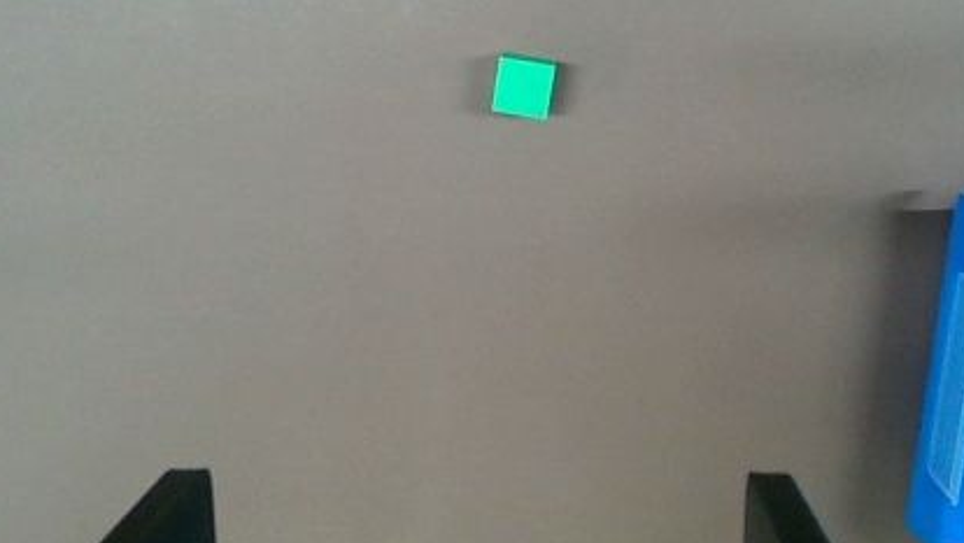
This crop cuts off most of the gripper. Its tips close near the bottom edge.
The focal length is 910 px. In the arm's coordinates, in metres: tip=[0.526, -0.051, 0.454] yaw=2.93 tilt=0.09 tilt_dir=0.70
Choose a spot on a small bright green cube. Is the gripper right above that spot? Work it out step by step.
Small bright green cube: pixel (522, 80)
Where the gripper would land: (562, 173)
Gap right in the picture ≈ -0.023 m
Gap up in the picture ≈ 0.064 m
Picture right, in the arm's axes = (cos(yaw), sin(yaw)) = (cos(2.93), sin(2.93)) = (-0.978, 0.210)
Picture up, in the arm's axes = (-sin(yaw), cos(yaw)) = (-0.210, -0.978)
Move = gap right · picture right + gap up · picture up = -0.023 · (-0.978, 0.210) + 0.064 · (-0.210, -0.978) = (0.009, -0.067) m
New position = tip + move = (0.526, -0.051) + (0.009, -0.067) = (0.535, -0.118) m
Distance to move = √(0.009² + (-0.067)²) = 0.068 m
Lined up (within 0.02 m)? 0.068 ≥ 0.02, so no
